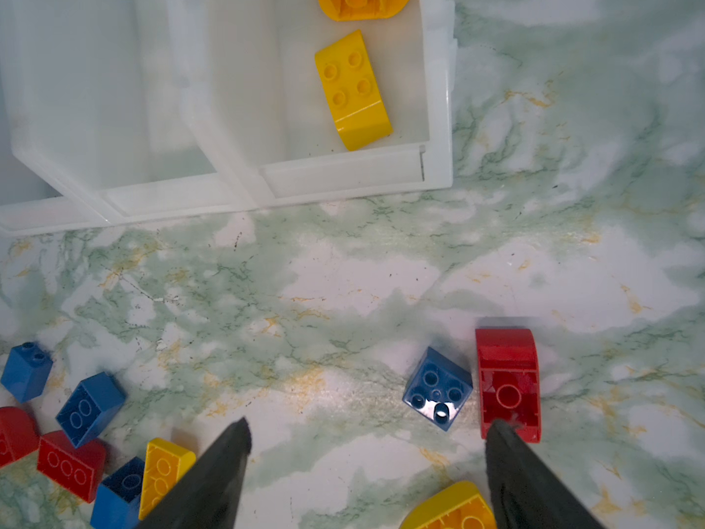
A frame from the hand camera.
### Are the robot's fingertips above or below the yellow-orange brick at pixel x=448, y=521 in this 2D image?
Above.

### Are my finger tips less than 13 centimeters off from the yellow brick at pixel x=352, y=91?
No.

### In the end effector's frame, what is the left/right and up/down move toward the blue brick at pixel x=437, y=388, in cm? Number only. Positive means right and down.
4.6, 7.3

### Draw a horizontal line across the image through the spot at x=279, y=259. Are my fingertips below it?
Yes.

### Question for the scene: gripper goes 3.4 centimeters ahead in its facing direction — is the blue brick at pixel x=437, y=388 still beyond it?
Yes.

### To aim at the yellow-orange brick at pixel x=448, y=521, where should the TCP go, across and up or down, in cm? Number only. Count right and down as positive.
5.3, 14.3

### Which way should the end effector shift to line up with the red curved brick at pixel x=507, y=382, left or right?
right

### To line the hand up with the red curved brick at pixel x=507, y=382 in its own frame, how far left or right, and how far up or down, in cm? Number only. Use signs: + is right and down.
8.3, 6.0

